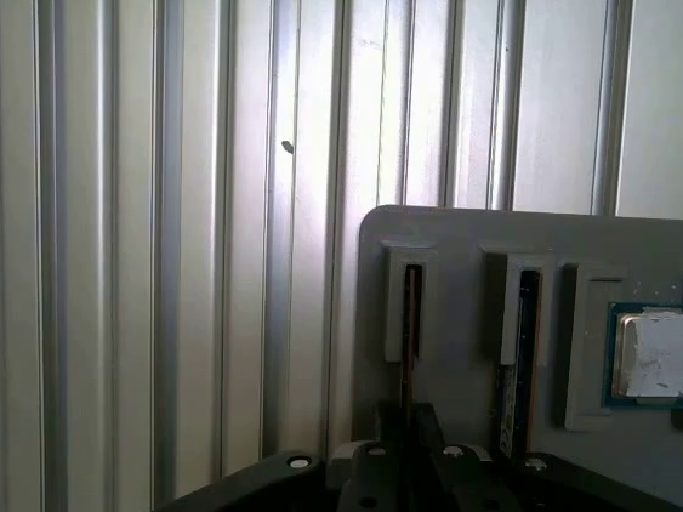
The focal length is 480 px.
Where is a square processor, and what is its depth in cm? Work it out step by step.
Pixel: (656, 341)
Edge pixels: (656, 407), (659, 303)
Size in pixels = sqrt((659 - 656)^2 + (407 - 303)^2) = 104 px
Actual size: about 3.6 cm
Distance = focal length * actual size / size in pixels = 480 * 3.6 / 104 = 16.6 cm
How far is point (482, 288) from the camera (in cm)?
16.6
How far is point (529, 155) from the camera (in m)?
0.17
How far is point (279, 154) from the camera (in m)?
0.17
